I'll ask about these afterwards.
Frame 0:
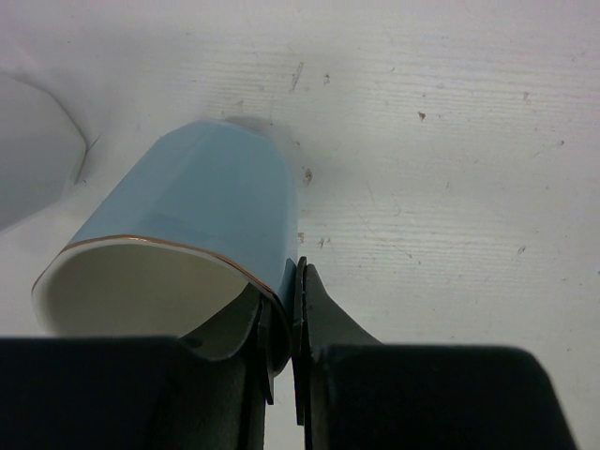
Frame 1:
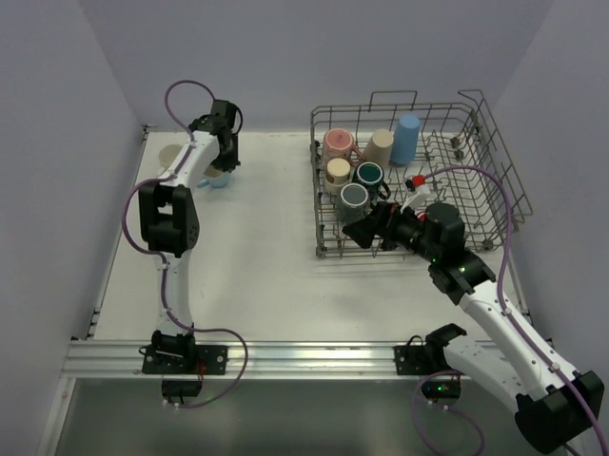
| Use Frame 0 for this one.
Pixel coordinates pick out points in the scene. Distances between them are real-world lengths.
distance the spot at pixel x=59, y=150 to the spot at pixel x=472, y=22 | 22.1 cm |
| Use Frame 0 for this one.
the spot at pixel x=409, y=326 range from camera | 24.2 cm |
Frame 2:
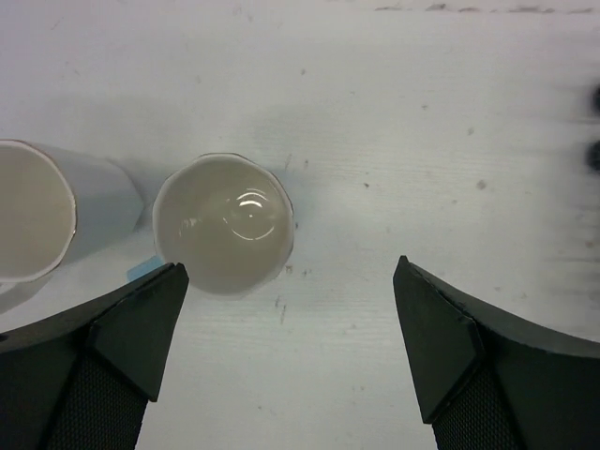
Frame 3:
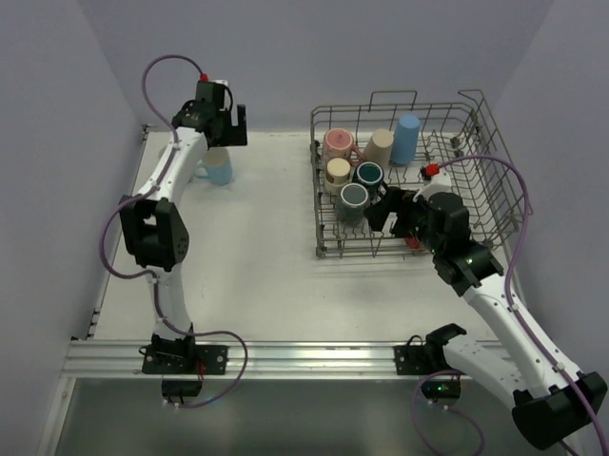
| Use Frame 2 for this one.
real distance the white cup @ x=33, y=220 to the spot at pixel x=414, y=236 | 27.5 cm |
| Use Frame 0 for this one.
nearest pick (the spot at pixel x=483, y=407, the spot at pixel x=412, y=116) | The spot at pixel x=483, y=407 |
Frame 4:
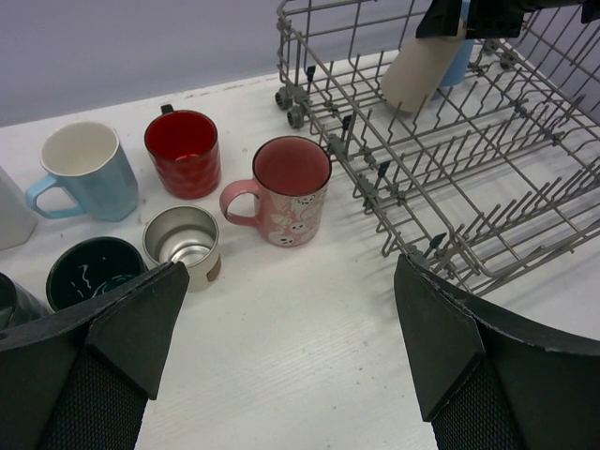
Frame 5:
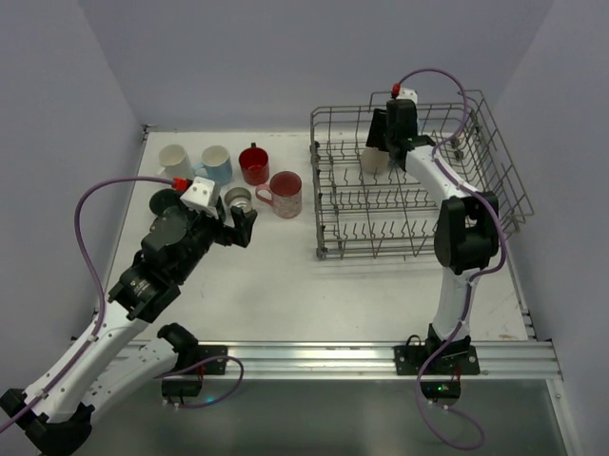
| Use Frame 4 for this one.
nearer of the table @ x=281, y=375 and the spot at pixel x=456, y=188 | The table @ x=281, y=375 |
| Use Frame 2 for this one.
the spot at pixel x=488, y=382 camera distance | 8.2 cm |
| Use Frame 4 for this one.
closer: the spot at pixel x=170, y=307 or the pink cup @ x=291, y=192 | The spot at pixel x=170, y=307 |
